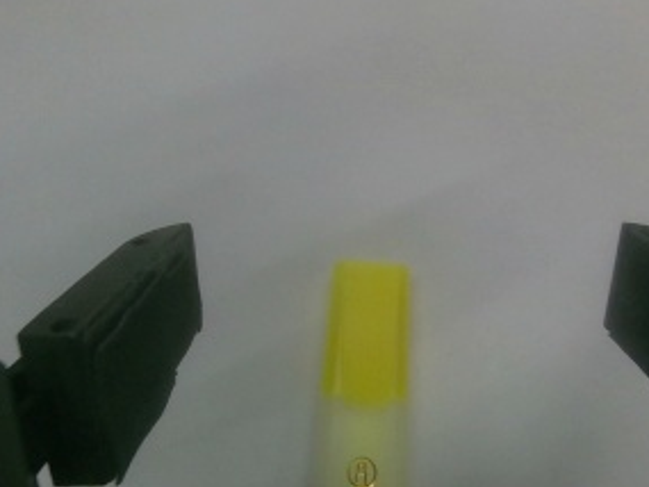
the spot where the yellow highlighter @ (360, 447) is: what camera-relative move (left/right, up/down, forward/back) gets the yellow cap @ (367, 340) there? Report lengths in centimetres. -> 0.2 left, 2.8 down, 1.1 back
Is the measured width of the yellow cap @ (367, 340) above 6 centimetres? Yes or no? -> no
